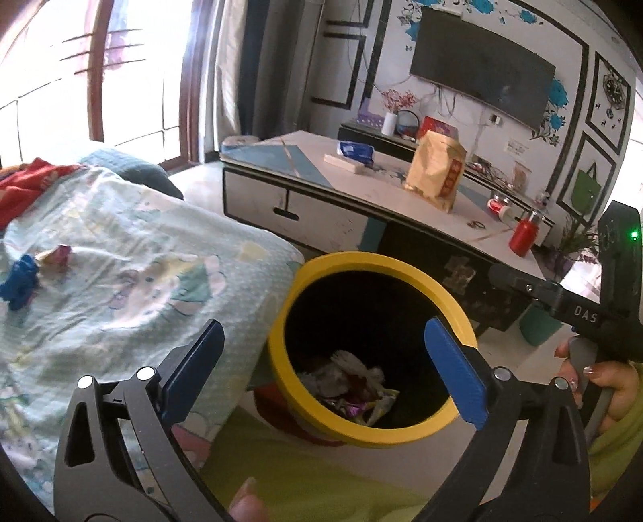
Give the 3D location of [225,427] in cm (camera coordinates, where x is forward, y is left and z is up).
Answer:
(17.3, 8.8, -15.7)

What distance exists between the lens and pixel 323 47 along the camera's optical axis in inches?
69.56

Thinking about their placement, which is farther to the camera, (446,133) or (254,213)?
(446,133)

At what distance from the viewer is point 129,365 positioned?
126mm

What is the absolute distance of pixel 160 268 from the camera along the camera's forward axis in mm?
210

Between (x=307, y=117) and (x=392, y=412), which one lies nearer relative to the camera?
(x=392, y=412)

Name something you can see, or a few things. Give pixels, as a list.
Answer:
- yellow-green sleeve [619,450]

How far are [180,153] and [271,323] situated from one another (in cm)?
215.3

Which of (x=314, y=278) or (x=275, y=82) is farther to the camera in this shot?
(x=275, y=82)

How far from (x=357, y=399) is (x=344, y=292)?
0.193m

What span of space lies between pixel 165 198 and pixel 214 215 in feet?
0.316

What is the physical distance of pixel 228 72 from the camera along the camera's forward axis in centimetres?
136.7

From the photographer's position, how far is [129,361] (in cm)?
12.7

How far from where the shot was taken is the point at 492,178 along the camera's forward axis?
1.603 m

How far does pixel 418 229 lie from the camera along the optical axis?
2.318 feet

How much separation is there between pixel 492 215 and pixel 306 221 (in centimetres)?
85.0

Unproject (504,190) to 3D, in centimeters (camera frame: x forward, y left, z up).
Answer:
(148.6, -142.1, 51.2)

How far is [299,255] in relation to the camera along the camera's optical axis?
0.310 meters
